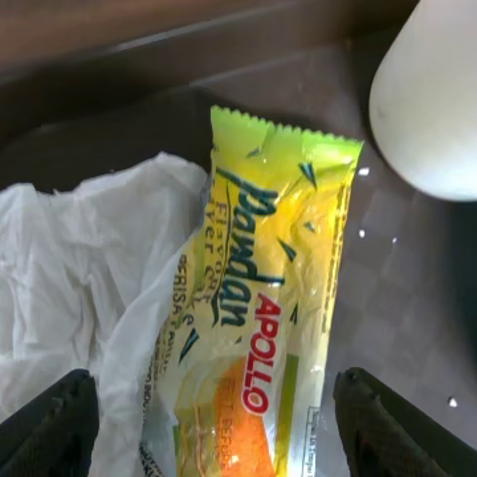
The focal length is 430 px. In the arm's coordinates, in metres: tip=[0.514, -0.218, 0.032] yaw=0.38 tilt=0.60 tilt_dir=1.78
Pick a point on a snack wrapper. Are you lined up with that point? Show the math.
Snack wrapper: pixel (232, 391)
Going straight down, the gripper lands at: (206, 387)
Offset right in the picture ≈ 0.007 m
Offset up in the picture ≈ -0.002 m
Picture right, in the arm's axes = (cos(yaw), sin(yaw)) = (cos(0.38), sin(0.38)) = (0.929, 0.371)
Picture up, in the arm's axes = (-sin(yaw), cos(yaw)) = (-0.371, 0.929)
Move = offset right * picture right + offset up * picture up = 0.007 * (0.929, 0.371) + (-0.002) * (-0.371, 0.929) = (0.007, 0.001) m
New position = tip + move = (0.514, -0.218) + (0.007, 0.001) = (0.521, -0.217) m
Distance to move = sqrt(0.007^2 + 0.001^2) = 0.007 m
Lined up (within 0.02 m)? 0.007 < 0.02, so yes
